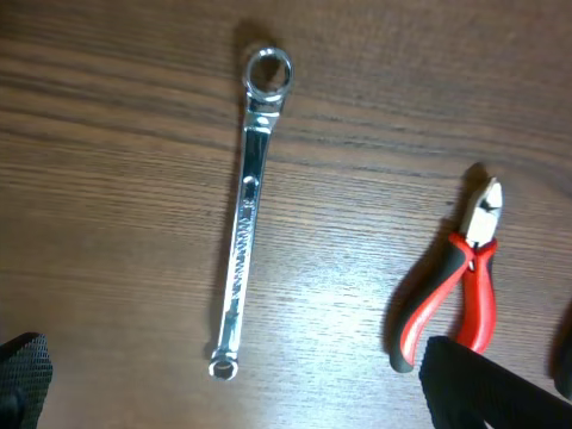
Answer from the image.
Input: Fingers closer to the red pliers near (467, 260) or the wrench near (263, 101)?
Output: the wrench
